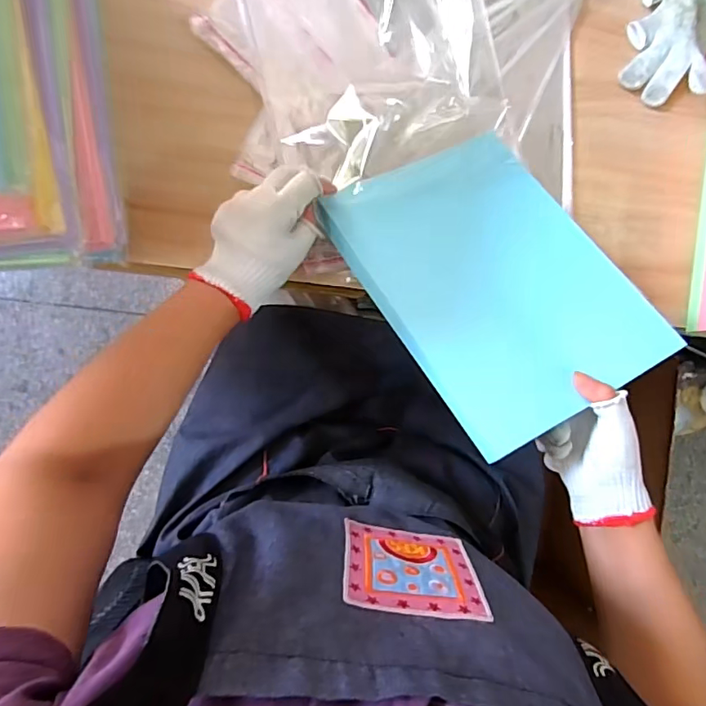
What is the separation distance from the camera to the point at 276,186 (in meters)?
0.437

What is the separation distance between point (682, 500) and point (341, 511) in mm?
1447

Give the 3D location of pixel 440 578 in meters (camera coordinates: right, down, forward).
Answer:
(0.051, 0.130, 0.279)

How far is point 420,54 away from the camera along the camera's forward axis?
53.7cm

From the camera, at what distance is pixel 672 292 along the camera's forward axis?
0.551 metres

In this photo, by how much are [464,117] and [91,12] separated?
1.222ft

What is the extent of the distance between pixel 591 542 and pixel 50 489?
0.400 meters

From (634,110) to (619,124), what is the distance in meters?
0.025

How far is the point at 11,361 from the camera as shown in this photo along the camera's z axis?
4.332 ft

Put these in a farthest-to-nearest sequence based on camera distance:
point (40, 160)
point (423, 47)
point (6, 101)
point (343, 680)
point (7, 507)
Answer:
1. point (423, 47)
2. point (40, 160)
3. point (6, 101)
4. point (7, 507)
5. point (343, 680)

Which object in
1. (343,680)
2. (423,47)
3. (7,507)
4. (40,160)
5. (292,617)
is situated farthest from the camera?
(423,47)

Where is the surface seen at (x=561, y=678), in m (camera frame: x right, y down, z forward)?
(0.104, 0.161, 0.230)

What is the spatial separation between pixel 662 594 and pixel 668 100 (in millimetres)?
527

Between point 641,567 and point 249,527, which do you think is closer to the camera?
point 249,527

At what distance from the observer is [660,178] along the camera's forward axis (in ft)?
1.828

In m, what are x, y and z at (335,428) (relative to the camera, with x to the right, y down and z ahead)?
(-0.016, 0.085, 0.552)

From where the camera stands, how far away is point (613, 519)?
38.5cm

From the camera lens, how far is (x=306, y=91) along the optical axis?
53.6 cm

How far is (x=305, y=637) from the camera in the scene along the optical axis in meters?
0.220

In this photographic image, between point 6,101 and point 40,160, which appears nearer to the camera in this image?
point 6,101

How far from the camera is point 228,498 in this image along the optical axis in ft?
1.561

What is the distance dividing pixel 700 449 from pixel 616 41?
1.261 metres

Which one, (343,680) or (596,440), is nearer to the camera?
(343,680)
